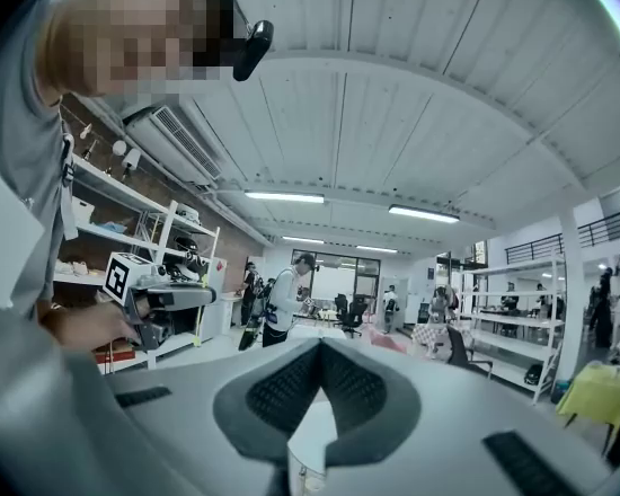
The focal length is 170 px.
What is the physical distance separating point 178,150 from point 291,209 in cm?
232.2

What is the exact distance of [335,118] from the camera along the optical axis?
1383 millimetres

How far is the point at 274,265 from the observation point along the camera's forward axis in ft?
15.63

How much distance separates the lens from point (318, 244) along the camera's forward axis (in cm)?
475.7

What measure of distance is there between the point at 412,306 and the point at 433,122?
476.6 cm

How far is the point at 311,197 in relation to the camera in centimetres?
227.1

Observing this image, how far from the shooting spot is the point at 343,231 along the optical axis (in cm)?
434.4

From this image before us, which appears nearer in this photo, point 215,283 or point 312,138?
point 312,138

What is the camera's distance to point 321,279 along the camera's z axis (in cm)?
468.0

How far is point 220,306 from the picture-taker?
2.85m

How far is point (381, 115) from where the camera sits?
1.23 m

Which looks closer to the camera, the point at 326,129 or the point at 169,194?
the point at 326,129

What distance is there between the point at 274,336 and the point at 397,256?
429.2cm

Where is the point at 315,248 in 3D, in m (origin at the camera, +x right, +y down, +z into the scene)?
(0.140, 0.015, 4.745)

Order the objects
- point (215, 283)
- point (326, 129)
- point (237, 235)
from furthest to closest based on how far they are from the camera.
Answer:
point (237, 235), point (215, 283), point (326, 129)

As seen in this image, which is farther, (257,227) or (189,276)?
(257,227)

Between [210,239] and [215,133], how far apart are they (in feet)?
5.40

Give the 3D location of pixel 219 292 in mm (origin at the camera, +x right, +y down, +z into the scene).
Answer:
(-1605, 771, 2784)

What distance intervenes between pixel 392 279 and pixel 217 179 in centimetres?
484.7

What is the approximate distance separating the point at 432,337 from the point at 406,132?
282.2cm

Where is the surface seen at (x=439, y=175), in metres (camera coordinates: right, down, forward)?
(1.617, -0.943, 1.740)

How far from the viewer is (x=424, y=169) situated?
1.74 m

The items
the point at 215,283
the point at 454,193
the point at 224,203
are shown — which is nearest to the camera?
the point at 454,193
